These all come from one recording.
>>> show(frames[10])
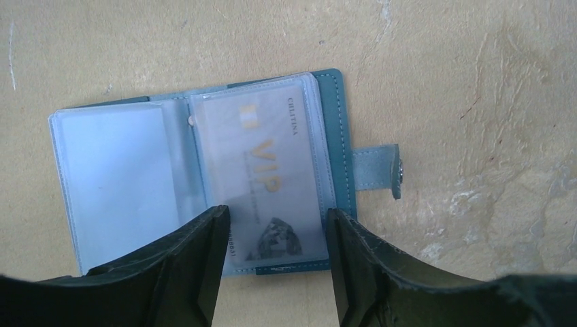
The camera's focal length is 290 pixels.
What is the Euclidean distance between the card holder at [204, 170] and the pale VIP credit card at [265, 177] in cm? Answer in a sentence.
The direct distance between the card holder at [204, 170] and the pale VIP credit card at [265, 177] works out to 3.3 centimetres.
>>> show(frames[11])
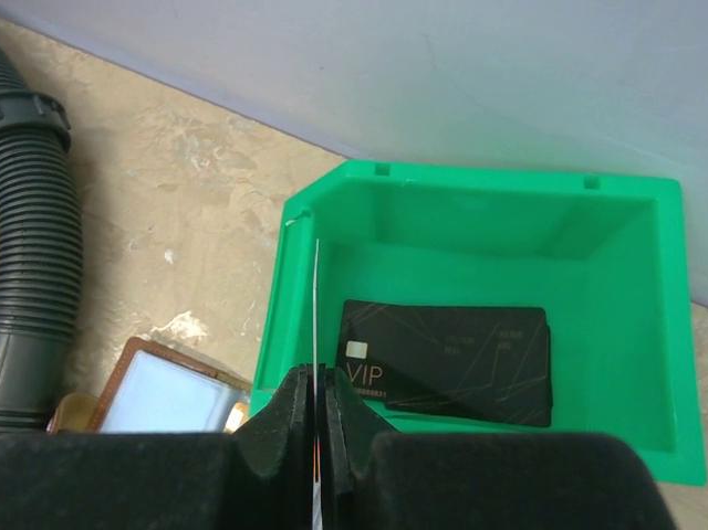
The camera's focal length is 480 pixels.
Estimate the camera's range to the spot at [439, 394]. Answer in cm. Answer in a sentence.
The distance from the camera to the spot at [439, 394] is 25.6 centimetres.
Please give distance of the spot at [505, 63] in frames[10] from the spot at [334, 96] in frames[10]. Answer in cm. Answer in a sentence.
The segment joining the spot at [505, 63] in frames[10] and the spot at [334, 96] in frames[10] has a length of 8.4 centimetres.
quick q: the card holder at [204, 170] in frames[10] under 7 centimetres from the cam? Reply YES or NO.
NO.
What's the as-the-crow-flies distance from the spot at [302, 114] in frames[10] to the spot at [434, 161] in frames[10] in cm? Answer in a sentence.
A string stretched from the spot at [302, 114] in frames[10] to the spot at [434, 161] in frames[10] would measure 7.2 centimetres.
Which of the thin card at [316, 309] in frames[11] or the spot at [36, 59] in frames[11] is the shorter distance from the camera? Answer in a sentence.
Weighing the thin card at [316, 309] in frames[11] against the spot at [36, 59] in frames[11] for camera distance, the nearer is the thin card at [316, 309] in frames[11].
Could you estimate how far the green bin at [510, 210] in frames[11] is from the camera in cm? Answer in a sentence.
The depth at the green bin at [510, 210] in frames[11] is 23.2 centimetres.
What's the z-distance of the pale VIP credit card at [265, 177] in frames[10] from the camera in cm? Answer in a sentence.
The distance between the camera and the pale VIP credit card at [265, 177] in frames[10] comes out to 15.4 centimetres.
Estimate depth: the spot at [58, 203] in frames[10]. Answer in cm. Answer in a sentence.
Looking through the camera, the spot at [58, 203] in frames[10] is about 17.1 centimetres away.
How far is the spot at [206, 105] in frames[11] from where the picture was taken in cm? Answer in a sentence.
The camera sees the spot at [206, 105] in frames[11] at a depth of 33.4 centimetres.
